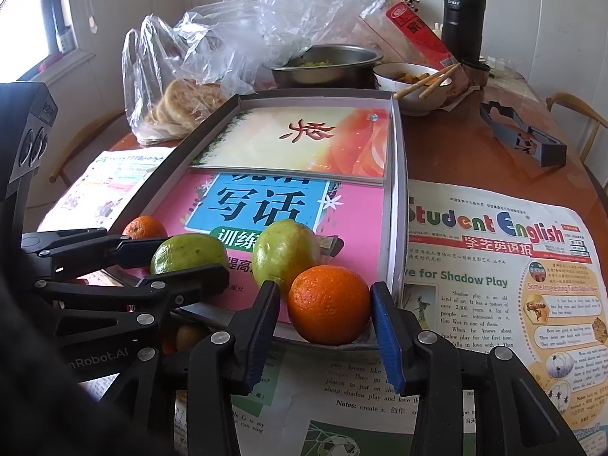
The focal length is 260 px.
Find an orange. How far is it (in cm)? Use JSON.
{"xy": [328, 298], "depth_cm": 10.1}
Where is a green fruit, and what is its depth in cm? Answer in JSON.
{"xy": [286, 249], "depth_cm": 13.2}
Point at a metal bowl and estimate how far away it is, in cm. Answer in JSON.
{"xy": [351, 65], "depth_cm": 29.4}
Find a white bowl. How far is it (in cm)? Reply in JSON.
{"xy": [412, 105], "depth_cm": 29.1}
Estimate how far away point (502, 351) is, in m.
0.062
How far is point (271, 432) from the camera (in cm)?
10.5
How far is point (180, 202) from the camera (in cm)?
22.2
